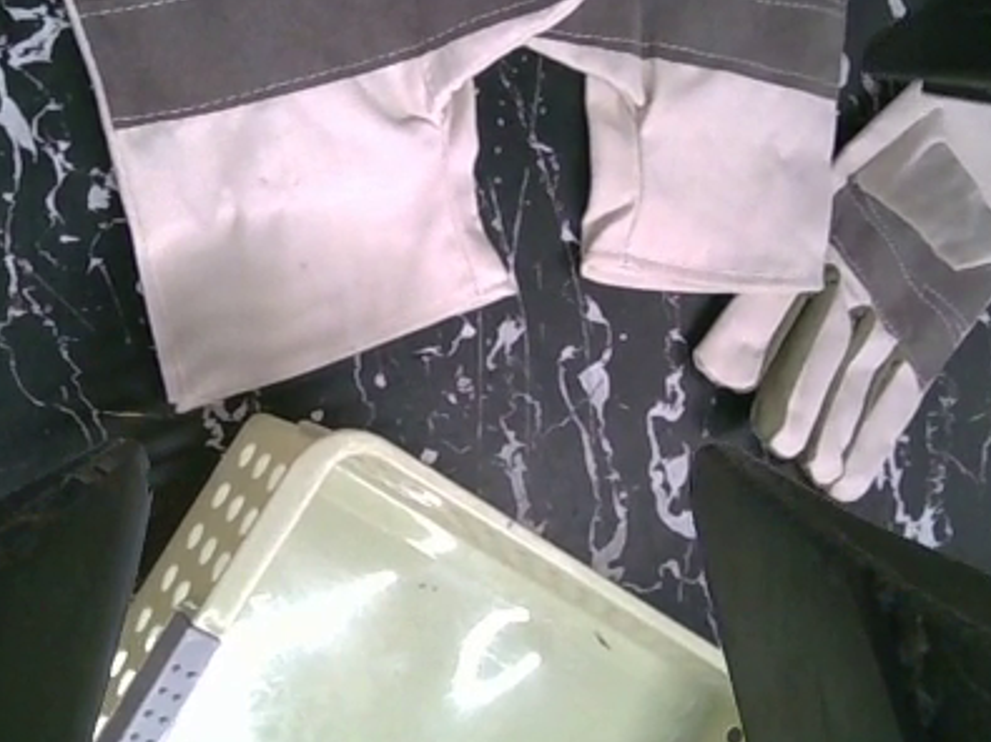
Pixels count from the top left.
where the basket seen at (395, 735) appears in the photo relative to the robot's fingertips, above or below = below
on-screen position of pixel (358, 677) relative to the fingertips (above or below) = below
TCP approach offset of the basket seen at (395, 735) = 4 cm
